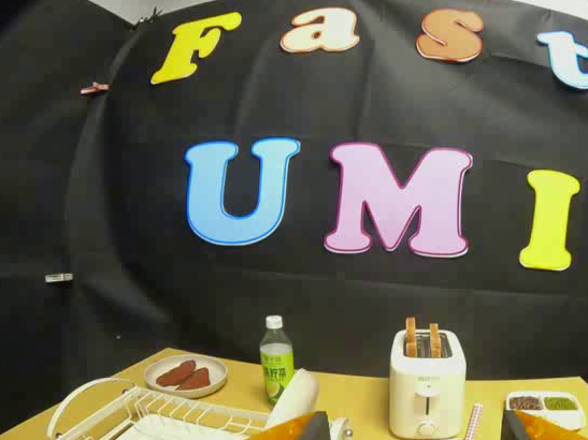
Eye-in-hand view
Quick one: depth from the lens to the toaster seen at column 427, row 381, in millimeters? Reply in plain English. Seen from the camera, the toaster seen at column 427, row 381 lies at a depth of 429 mm.
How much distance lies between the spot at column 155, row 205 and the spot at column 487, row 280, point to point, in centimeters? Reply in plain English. The vector from the spot at column 155, row 205 to the spot at column 487, row 280 has a length of 94.3 cm.
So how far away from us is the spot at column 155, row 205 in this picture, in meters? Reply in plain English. The range from the camera to the spot at column 155, row 205 is 0.979 m.
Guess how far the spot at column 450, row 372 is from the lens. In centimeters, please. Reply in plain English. From the lens, the spot at column 450, row 372 is about 42.5 cm away.
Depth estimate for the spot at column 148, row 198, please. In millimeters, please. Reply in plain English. The depth of the spot at column 148, row 198 is 987 mm.
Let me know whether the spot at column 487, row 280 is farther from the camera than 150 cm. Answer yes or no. No.
